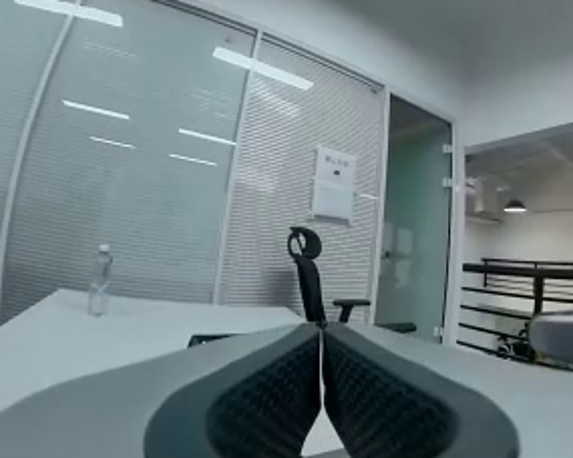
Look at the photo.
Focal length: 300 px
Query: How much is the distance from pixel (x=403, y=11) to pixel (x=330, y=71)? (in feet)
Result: 4.0
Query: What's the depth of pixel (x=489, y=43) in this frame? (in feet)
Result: 7.5
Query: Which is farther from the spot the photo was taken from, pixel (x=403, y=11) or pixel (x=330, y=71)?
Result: pixel (x=403, y=11)
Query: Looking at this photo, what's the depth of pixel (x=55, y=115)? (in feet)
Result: 4.2
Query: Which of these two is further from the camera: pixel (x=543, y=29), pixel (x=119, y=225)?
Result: pixel (x=543, y=29)
